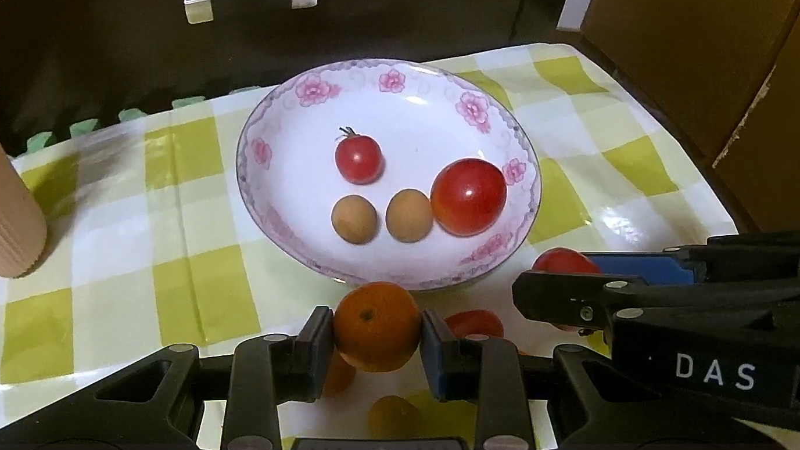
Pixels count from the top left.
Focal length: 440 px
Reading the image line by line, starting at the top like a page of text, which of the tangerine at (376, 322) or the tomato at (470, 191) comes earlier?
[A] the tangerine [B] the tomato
B
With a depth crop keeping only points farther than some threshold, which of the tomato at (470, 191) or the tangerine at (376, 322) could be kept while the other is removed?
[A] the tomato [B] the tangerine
A
